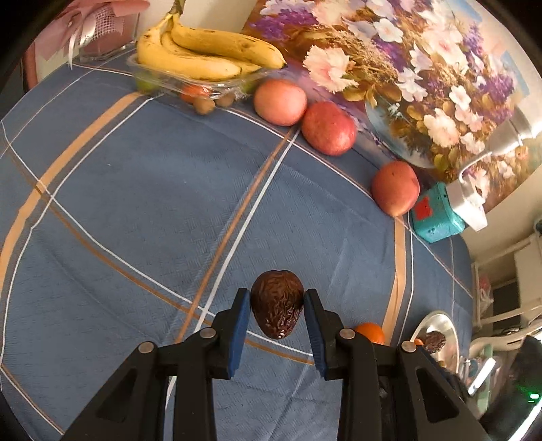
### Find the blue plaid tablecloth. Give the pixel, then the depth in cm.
142,190, 16 centimeters

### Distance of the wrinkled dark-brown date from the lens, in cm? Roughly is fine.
~11 centimeters

